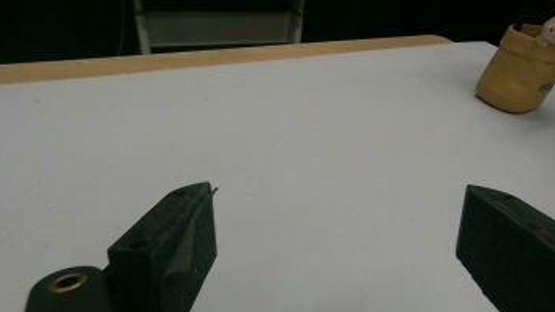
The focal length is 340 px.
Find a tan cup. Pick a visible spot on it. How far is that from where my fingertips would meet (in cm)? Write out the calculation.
Where the fingertips would meet: pixel (332, 212), depth ≈ 11.4 cm
Tan cup: pixel (527, 65), depth ≈ 36.0 cm
Ahead = object depth - fingertip depth = 36.0 - 11.4 = 24.6 cm
Right of the fingertips ≈ 22.9 cm
Down from the fingertips ≈ -13.9 cm
Total distance = √(ahead² + right² + down²) = √(24.6² + 22.9² + (-13.9)²) = 36.4 cm
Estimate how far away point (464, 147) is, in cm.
32.5
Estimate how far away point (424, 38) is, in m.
0.668
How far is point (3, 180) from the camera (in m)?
0.216
